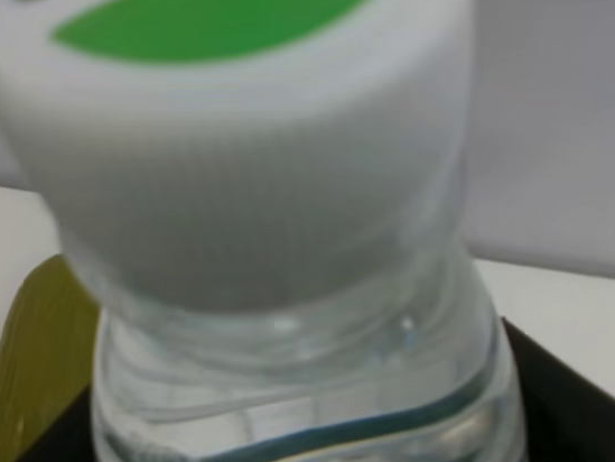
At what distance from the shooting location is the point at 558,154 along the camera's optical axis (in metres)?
0.252

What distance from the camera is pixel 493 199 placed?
0.272 m

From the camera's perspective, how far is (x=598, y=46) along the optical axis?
0.713 feet

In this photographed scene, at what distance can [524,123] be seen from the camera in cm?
24.4

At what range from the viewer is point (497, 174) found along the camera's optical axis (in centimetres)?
26.3

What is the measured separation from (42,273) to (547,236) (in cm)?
20.0

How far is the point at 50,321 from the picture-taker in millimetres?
235

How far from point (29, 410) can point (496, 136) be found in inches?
7.25

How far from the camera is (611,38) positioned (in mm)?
215

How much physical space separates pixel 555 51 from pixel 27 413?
7.95 inches

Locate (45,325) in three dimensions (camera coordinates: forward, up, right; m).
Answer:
(0.233, -0.033, -0.090)

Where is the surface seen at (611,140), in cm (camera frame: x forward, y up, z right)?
(24.4, 3.2, 10.8)

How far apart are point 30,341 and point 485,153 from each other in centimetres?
17.6

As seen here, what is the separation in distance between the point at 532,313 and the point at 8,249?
0.666 ft

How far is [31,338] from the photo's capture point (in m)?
0.230

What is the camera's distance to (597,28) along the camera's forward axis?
21.3 cm

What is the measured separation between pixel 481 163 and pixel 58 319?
165 mm

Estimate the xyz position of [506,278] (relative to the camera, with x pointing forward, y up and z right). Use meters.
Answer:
(0.273, -0.019, 0.080)
